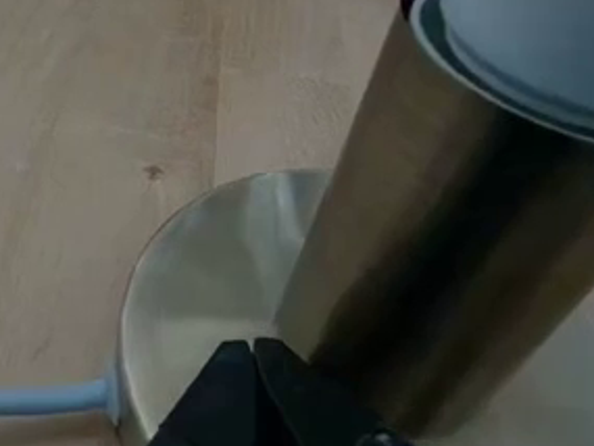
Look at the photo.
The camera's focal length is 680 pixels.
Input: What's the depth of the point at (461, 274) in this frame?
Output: Roughly 9.6 cm from the viewpoint.
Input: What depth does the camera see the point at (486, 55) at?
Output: The point at (486, 55) sits about 8.6 cm away.
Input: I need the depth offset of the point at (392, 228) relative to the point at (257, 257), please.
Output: Roughly -3.9 cm.
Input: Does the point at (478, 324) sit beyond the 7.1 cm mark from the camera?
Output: yep
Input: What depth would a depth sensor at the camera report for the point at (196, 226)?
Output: It's roughly 13.8 cm from the lens.
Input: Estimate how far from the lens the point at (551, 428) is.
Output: Estimated at 13.3 cm.
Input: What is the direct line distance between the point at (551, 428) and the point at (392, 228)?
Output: 6.1 cm or so.
